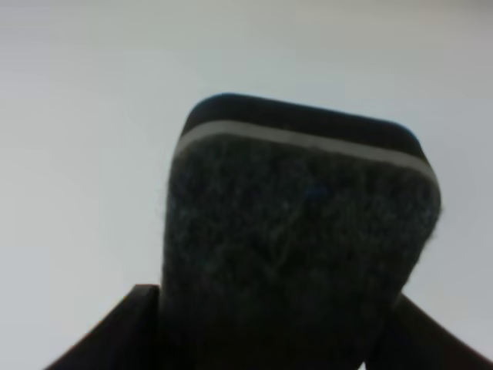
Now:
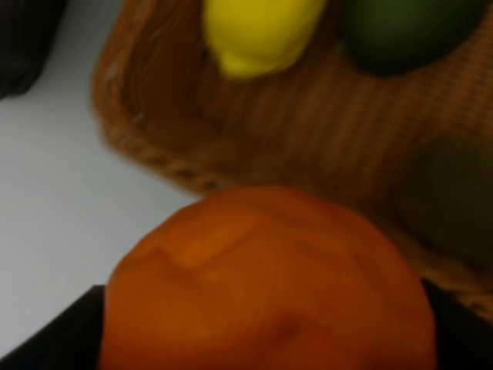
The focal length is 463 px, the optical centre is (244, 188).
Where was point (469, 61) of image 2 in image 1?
out of view
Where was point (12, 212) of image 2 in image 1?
[110, 73]
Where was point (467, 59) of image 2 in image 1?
out of view
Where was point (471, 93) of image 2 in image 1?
out of view
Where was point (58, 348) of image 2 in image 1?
on the gripper
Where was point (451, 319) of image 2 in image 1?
on the gripper
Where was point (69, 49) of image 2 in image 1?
out of view
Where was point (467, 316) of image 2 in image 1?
on the gripper
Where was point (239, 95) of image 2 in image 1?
out of view
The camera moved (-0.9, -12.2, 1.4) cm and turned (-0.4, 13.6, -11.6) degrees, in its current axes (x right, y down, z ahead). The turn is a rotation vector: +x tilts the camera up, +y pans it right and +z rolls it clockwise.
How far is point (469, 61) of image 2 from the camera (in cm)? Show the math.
Same point in image 1: out of view, so can't triangulate
Estimated depth ≈ 29.4 cm
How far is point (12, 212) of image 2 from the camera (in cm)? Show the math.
Same point in image 1: (110, 73)
Lens distortion: small
With the camera's turn undone = (110, 73) rotated by (0.4, -13.6, 11.6) degrees = (10, 19)
Shift in y = 19 − 212 = -193 px
Pixels from centre = 19 − 188 = -169 px
Depth = (focal length × move down − pixels from centre × move ahead) ÷ shift = (463 × (-12.2) − (-169) × 1.4) ÷ (-193) = (-5648.6 − (-236.6)) ÷ (-193) = -5412 ÷ (-193) = 28.0 cm
